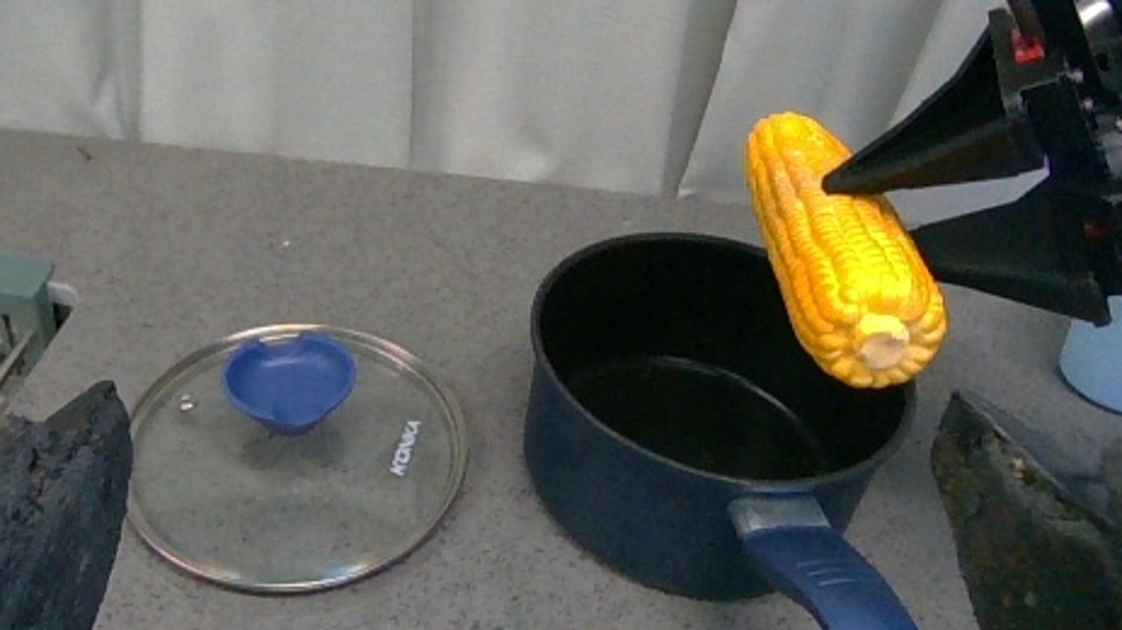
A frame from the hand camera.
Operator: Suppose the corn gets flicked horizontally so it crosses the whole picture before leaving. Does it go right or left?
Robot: left
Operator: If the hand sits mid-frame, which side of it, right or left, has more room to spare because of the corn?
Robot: left
